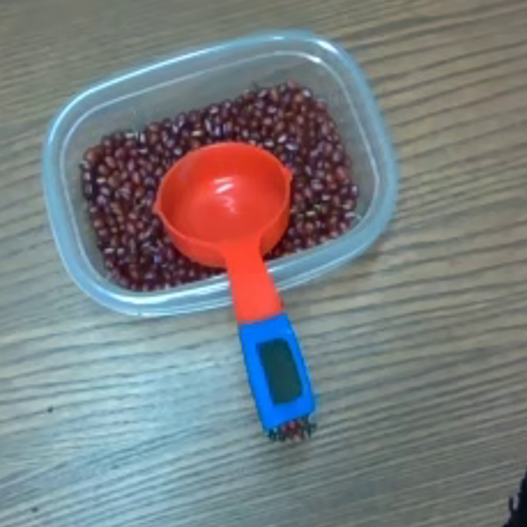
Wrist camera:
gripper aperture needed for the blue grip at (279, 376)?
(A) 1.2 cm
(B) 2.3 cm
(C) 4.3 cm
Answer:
(B)
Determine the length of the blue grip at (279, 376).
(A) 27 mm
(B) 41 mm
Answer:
(B)
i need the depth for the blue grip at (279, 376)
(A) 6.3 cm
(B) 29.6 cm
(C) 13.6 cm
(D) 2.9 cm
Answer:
(B)
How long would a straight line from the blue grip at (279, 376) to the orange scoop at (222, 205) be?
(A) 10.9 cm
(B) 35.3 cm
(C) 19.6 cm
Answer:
(A)
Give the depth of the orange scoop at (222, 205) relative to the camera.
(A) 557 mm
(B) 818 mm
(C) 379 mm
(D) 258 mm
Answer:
(C)
